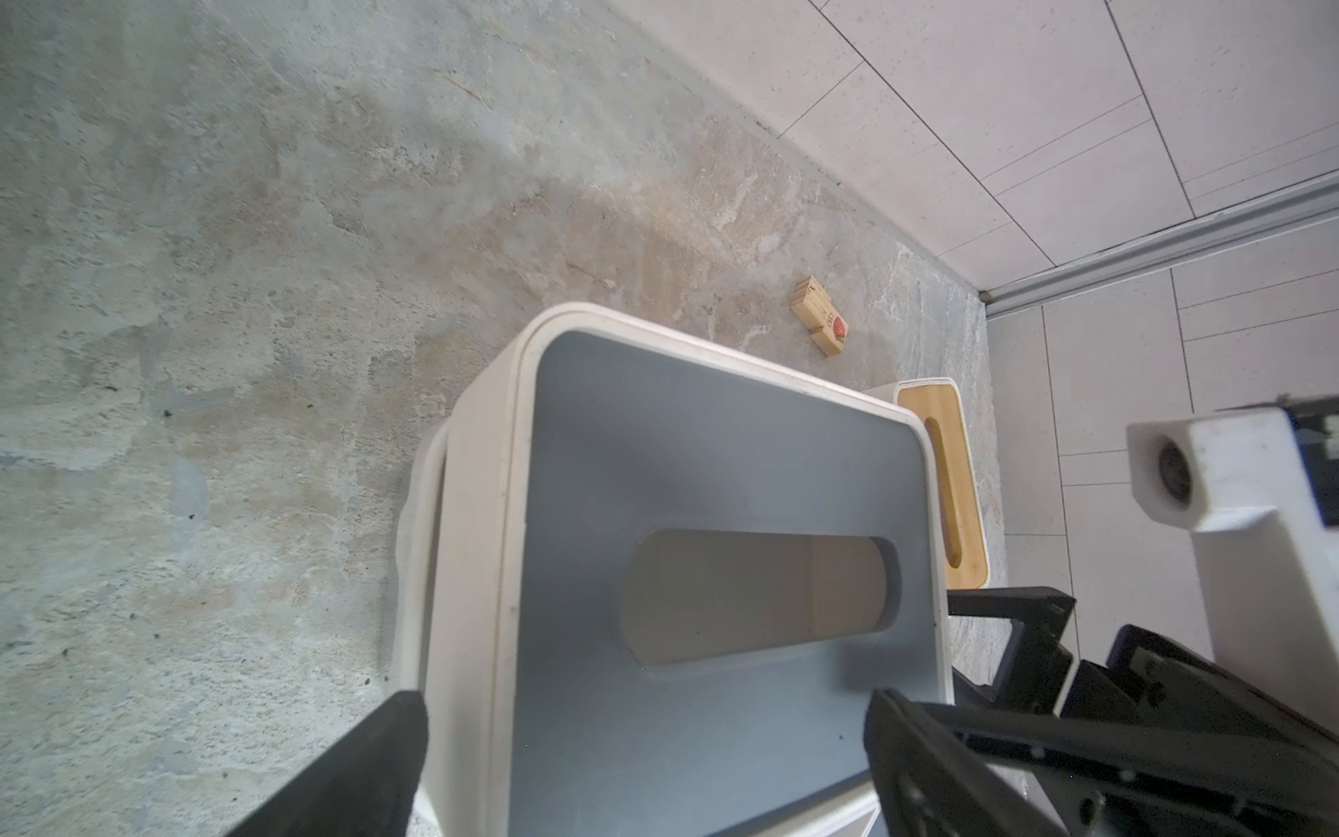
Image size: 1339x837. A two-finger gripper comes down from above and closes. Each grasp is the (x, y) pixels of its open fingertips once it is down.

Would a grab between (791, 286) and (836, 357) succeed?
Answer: Yes

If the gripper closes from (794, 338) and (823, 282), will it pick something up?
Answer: Yes

